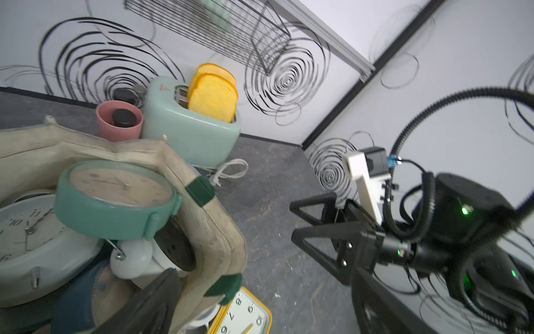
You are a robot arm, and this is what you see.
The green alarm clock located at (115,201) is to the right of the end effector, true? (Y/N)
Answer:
N
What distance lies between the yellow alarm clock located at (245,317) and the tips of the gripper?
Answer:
14.0 inches
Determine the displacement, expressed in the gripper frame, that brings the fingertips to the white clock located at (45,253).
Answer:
9.4 inches left, then 3.1 inches down, then 3.1 inches forward
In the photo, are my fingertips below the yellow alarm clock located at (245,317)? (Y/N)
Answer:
N
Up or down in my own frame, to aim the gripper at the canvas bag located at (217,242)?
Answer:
down
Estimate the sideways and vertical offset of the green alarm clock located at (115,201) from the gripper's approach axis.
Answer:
6.7 inches left, then 1.5 inches down
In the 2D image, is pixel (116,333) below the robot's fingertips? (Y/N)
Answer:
Y
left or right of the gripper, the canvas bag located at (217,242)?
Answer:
left
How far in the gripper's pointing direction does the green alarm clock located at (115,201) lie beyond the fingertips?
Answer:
4.4 inches
